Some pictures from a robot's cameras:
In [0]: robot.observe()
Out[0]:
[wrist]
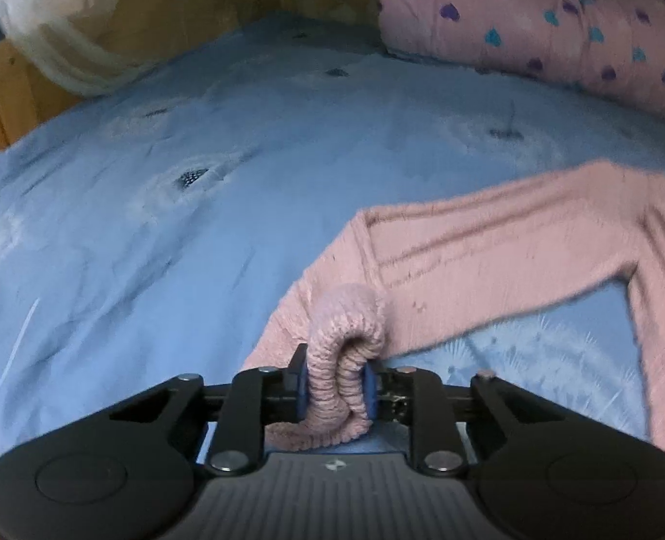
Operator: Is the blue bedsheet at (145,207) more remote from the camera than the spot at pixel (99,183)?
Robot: No.
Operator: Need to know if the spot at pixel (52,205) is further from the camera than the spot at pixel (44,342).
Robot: Yes.
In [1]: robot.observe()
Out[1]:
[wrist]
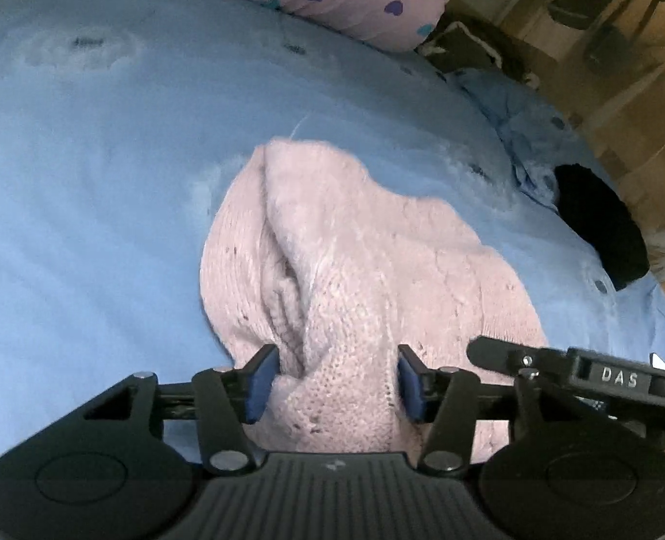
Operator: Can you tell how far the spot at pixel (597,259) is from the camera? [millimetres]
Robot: That's 594 millimetres.
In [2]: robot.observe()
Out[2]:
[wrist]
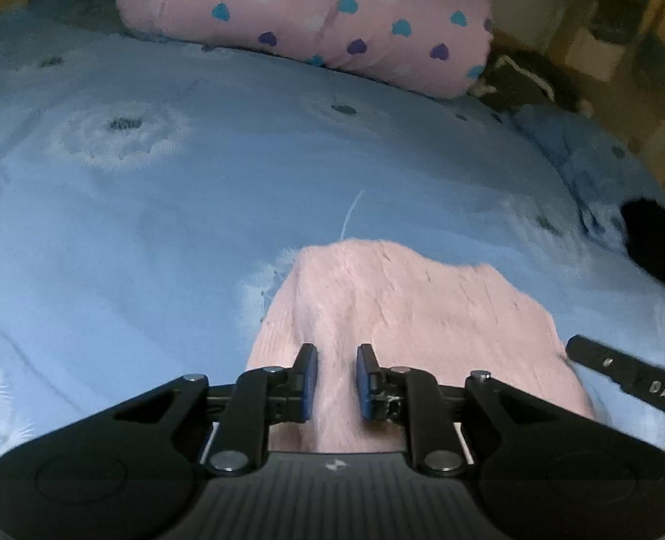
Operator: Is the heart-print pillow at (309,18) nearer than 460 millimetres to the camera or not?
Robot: No.
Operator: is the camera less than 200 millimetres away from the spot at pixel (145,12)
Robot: No.
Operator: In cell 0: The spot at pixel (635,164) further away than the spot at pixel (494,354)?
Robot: Yes.
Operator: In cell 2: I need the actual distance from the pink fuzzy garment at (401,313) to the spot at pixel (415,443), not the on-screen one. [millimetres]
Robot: It comes to 148 millimetres.
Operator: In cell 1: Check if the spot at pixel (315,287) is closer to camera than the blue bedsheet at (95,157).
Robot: Yes.
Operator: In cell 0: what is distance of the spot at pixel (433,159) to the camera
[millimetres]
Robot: Roughly 351 millimetres from the viewpoint.
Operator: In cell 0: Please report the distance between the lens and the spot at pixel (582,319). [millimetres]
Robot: I'd estimate 190 millimetres.
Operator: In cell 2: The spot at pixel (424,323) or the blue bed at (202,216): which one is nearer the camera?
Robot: I'd say the spot at pixel (424,323).
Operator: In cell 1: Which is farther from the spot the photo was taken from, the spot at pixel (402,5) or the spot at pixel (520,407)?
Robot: the spot at pixel (402,5)
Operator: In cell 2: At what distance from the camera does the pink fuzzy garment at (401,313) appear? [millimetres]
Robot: Approximately 213 millimetres.
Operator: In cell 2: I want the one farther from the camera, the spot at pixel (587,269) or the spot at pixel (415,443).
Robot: I think the spot at pixel (587,269).
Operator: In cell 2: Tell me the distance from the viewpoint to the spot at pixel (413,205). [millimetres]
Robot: Close to 400 millimetres.
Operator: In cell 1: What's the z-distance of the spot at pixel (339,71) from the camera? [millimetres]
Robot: 567 millimetres.
